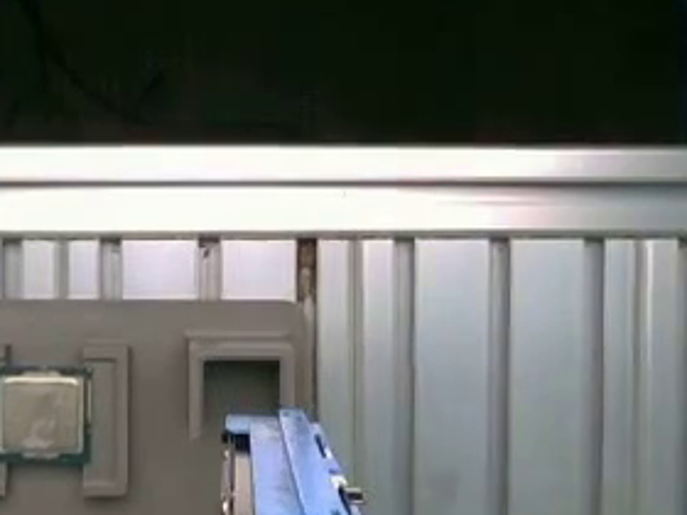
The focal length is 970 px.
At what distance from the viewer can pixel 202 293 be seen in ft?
1.288

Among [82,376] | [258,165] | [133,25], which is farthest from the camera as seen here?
[133,25]

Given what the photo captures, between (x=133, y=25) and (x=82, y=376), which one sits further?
(x=133, y=25)

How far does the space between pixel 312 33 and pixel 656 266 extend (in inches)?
34.84

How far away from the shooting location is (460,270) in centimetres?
40.9

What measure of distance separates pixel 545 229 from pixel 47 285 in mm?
206

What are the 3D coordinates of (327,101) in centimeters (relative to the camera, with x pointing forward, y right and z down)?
(124.4, -2.2, -19.8)

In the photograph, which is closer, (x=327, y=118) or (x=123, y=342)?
(x=123, y=342)

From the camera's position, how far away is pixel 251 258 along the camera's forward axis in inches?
15.57

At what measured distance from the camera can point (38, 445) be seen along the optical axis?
0.364 m

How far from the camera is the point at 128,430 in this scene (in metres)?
0.372

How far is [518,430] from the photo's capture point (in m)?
0.414

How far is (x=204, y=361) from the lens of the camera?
37.9 cm

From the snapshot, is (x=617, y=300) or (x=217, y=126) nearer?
(x=617, y=300)

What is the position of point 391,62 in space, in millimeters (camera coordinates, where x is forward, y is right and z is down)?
(1257, 59, -250)

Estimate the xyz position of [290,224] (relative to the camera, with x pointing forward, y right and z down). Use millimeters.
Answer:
(398, -22, -14)

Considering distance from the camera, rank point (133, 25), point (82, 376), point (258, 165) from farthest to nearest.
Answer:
point (133, 25)
point (258, 165)
point (82, 376)

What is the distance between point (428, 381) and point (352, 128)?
0.869 m

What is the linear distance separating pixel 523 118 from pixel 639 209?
0.888 meters

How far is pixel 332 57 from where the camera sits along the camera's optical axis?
1244 millimetres

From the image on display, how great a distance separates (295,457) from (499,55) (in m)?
1.141

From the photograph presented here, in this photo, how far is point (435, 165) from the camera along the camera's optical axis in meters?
0.405
